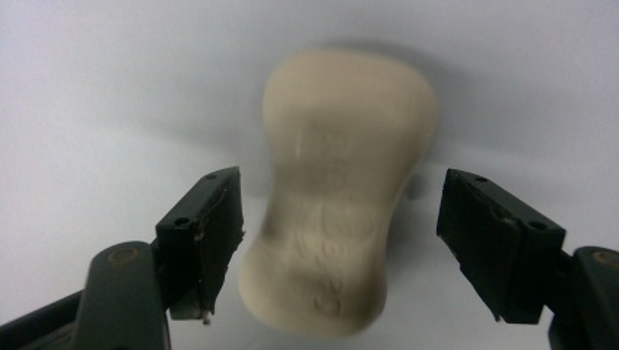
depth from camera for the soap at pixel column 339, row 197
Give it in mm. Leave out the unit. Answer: 96
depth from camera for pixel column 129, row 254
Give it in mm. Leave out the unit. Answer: 63
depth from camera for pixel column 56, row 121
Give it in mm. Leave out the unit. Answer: 119
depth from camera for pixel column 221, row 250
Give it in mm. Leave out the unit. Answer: 79
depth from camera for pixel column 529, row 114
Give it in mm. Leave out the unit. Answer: 112
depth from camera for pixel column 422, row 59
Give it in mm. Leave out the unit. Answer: 108
